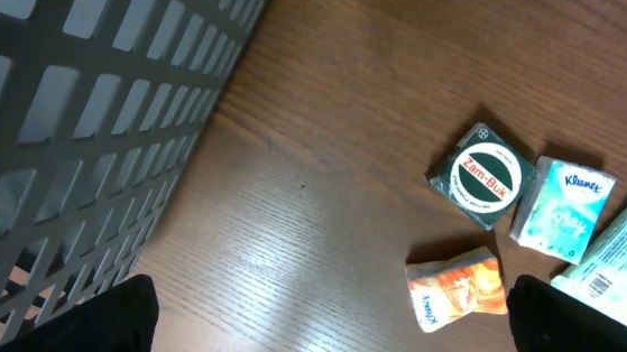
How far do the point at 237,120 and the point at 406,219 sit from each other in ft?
0.568

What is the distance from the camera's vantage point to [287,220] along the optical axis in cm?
33.1

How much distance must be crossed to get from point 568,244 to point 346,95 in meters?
0.215

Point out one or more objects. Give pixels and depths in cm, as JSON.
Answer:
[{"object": "basket", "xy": [102, 79], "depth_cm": 13.3}]

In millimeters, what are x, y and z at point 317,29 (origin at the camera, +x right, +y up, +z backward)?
(4, 124, -307)

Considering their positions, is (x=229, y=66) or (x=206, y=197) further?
(x=206, y=197)

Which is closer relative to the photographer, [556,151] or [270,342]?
[556,151]

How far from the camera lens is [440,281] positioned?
0.288 metres

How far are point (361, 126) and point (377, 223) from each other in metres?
0.087

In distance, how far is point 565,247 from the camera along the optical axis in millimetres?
277

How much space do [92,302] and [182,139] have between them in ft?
0.644

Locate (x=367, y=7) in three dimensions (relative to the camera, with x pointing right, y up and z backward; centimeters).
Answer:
(4.5, 14.2, -30.0)

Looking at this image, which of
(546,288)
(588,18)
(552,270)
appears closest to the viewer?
(546,288)

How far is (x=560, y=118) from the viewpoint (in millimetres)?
296

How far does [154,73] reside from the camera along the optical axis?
0.556 feet

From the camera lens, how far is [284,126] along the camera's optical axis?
1.051ft

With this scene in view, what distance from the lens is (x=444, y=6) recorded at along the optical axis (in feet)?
0.964

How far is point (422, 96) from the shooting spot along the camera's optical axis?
12.02 inches
